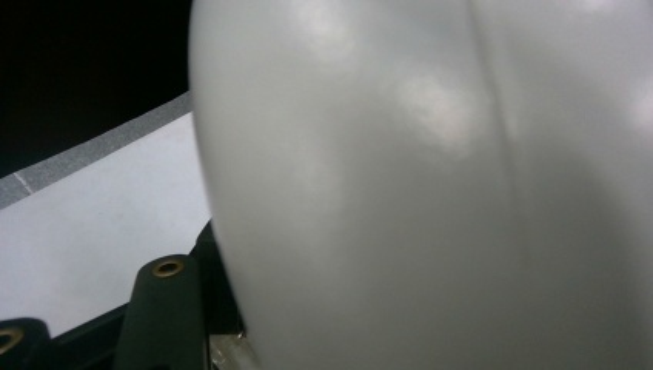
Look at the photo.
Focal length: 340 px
Estimate how far from the lens the spot at (174, 136) is.
about 0.394m
the depth at the spot at (167, 182)?
about 0.347m
how far the spot at (94, 168) from the spot at (70, 258)
about 0.109m
Depth comparison between the spot at (136, 142) and the spot at (70, 258): which is farther?
the spot at (136, 142)
